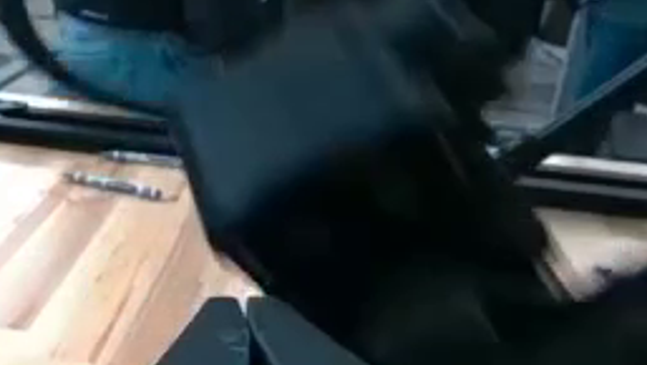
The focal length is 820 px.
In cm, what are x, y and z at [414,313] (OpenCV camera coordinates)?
(1.8, 2.7, 17.2)

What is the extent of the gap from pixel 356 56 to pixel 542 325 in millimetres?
64

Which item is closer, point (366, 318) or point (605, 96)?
point (366, 318)

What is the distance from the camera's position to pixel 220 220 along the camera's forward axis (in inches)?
6.14

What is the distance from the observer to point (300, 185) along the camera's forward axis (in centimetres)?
15.7

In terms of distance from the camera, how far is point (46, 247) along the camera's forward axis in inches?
22.00

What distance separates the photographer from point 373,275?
17.2 centimetres

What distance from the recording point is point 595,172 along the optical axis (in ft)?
2.757

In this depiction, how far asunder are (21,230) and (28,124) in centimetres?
23.1

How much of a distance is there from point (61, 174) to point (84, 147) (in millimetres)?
71

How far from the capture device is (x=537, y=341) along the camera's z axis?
0.166 meters

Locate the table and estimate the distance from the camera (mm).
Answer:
(23, 293), 490 mm

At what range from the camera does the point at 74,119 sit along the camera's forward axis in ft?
2.647

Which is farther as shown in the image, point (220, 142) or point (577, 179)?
point (577, 179)

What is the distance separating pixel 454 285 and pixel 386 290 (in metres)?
0.014

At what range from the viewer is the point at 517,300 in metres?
0.173

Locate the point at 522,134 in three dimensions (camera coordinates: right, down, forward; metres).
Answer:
(0.174, -0.043, 0.779)
